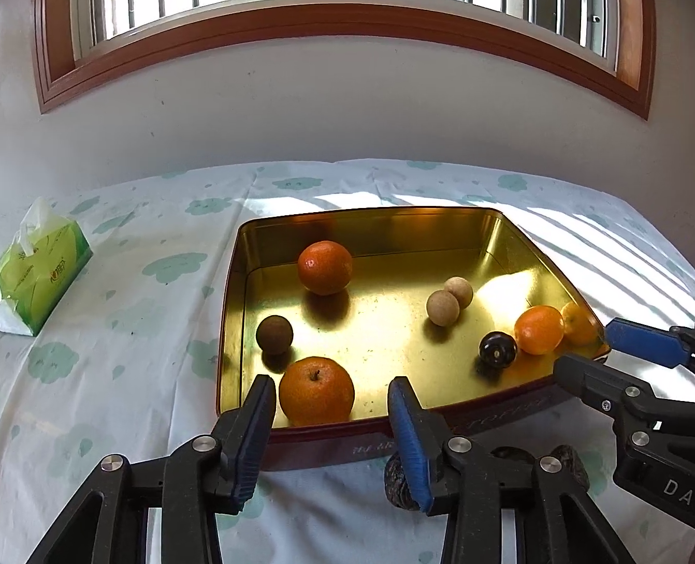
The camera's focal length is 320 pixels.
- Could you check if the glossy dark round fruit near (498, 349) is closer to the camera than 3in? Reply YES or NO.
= NO.
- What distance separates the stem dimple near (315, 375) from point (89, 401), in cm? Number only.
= 17.0
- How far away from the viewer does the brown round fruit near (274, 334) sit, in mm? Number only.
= 193
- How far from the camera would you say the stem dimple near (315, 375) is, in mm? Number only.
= 155
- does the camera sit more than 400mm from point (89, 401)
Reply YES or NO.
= NO.
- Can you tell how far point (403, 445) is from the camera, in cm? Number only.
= 8.5
